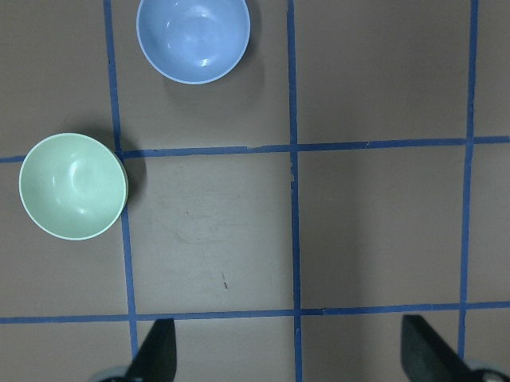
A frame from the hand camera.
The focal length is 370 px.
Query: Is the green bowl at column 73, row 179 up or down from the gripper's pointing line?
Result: up
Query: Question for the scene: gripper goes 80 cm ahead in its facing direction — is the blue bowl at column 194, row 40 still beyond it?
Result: nope
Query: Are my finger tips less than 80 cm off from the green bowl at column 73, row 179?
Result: yep
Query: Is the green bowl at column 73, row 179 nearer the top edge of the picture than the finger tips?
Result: yep
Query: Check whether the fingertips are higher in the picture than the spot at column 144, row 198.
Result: nope
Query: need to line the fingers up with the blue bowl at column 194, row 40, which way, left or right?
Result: left
